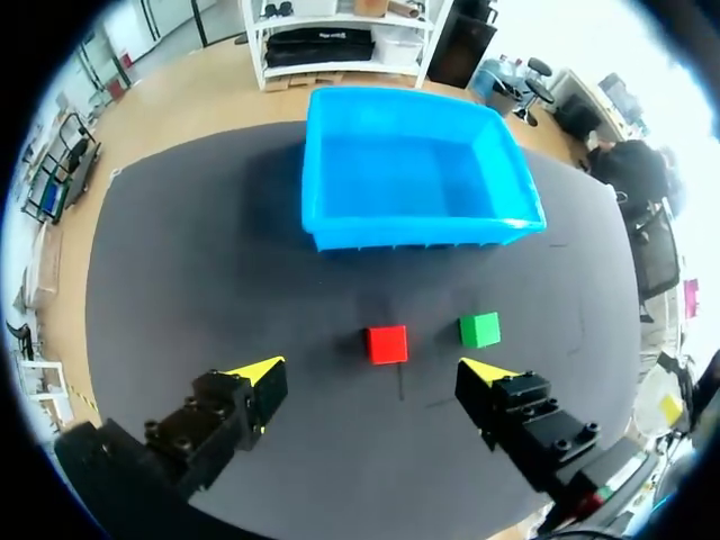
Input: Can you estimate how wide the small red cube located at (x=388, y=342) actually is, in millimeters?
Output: 32 mm
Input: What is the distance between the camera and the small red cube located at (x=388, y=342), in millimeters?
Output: 186 mm
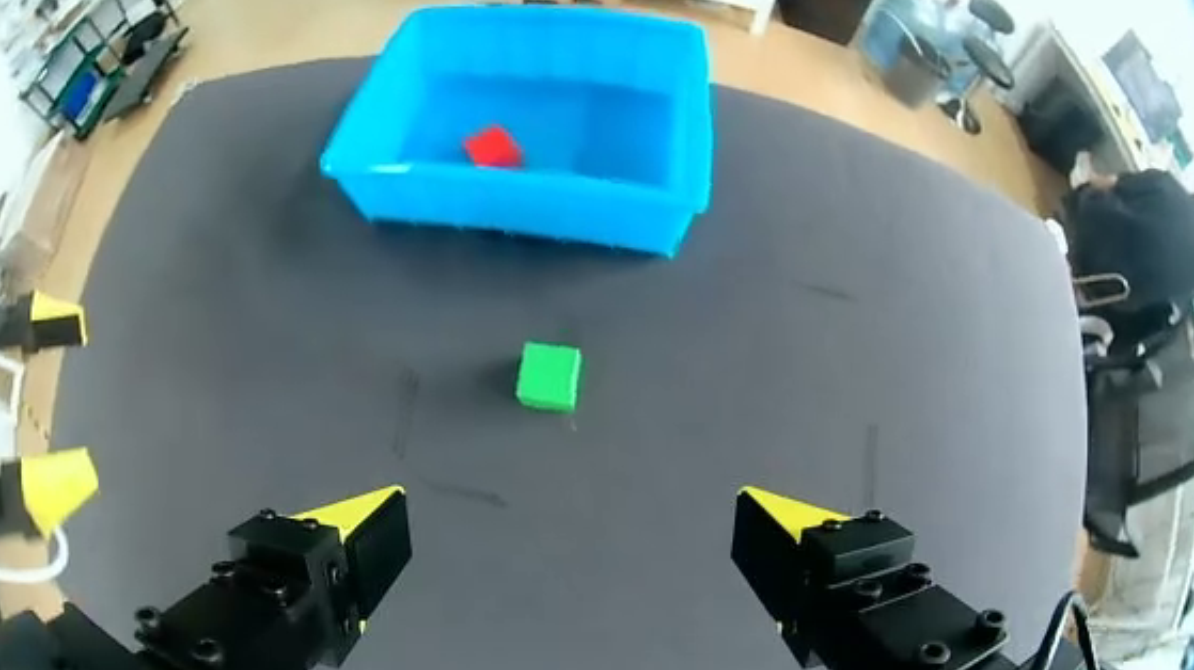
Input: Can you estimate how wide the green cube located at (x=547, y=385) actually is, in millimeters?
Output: 30 mm
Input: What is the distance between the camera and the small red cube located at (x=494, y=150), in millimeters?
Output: 272 mm
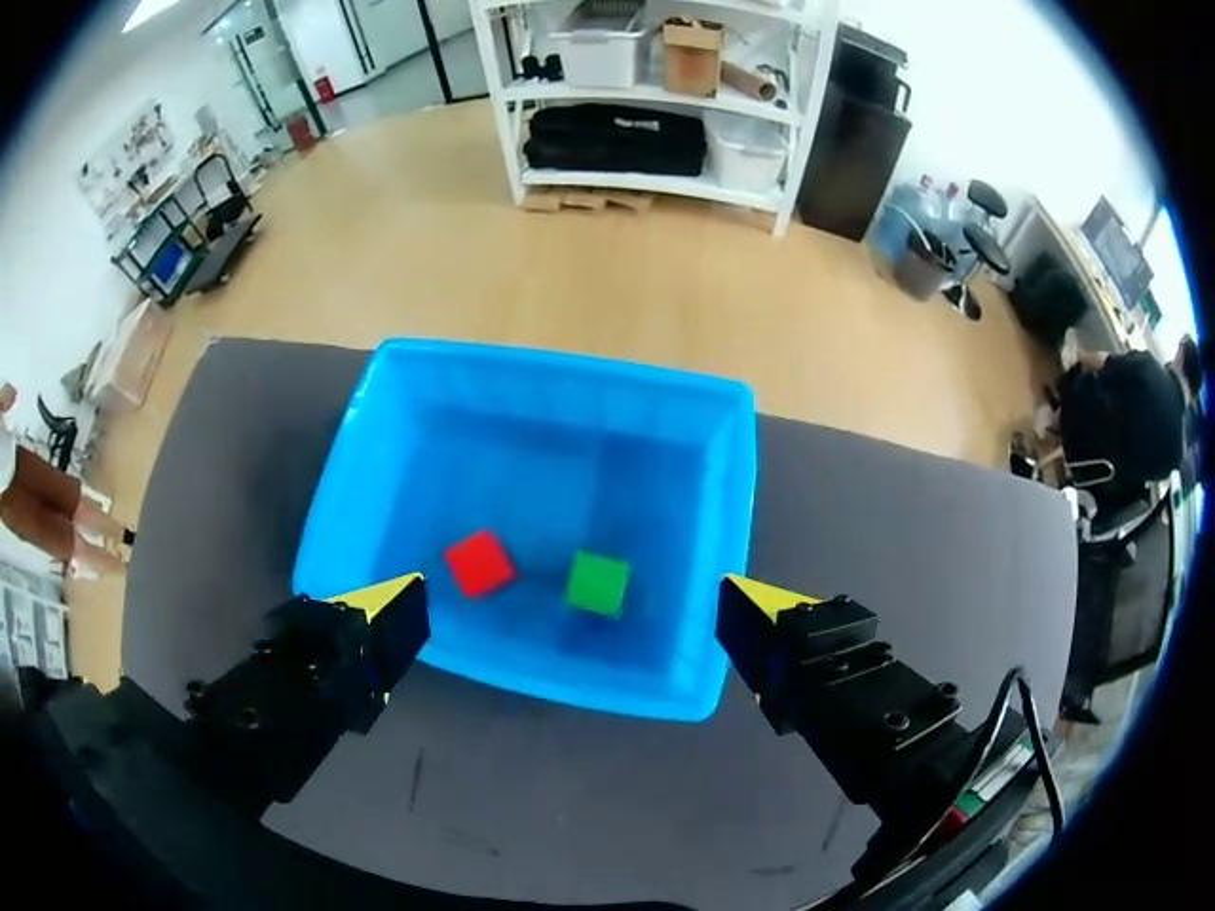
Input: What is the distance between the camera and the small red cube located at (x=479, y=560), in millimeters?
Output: 211 mm
